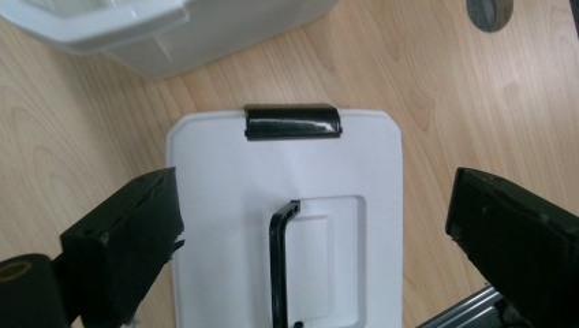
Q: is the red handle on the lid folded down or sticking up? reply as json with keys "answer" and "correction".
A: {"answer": null, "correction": "the handle on the lid is black, not red"}
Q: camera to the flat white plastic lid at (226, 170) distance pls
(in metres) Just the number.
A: 0.216
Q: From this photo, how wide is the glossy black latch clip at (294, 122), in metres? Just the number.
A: 0.024
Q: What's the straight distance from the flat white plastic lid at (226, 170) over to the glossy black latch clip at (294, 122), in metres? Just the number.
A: 0.060
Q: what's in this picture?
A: a white plastic lid with a black clip and a black handle lies on a light wood-look surface, with part of a pale plastic container above it and black gripper fingers at the sides.
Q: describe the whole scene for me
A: the camera looks down at a light wood-grain surface with a white lid in the middle, fitted with a black clip on its top edge and a black handle. part of a pale, translucent-looking container shows at the top left, and a small dark grey rounded thing is at the top right. black gripper fingers come in from both sides, and there's a bit of silver metal at the bottom right.
